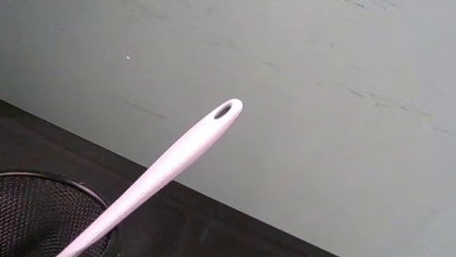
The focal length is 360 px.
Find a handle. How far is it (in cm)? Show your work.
Pixel: (210, 128)
Opposite edges: (140, 176), (155, 193)
Size in pixels = √((155 − 140)² + (193 − 176)²) = 23 px
Real size ≈ 1.2 cm
Depth = focal length × real size / size in pixels = 360 × 1.2 / 23 = 18.8 cm
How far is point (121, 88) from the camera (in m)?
0.766
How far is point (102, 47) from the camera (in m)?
0.746
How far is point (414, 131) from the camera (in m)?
0.628
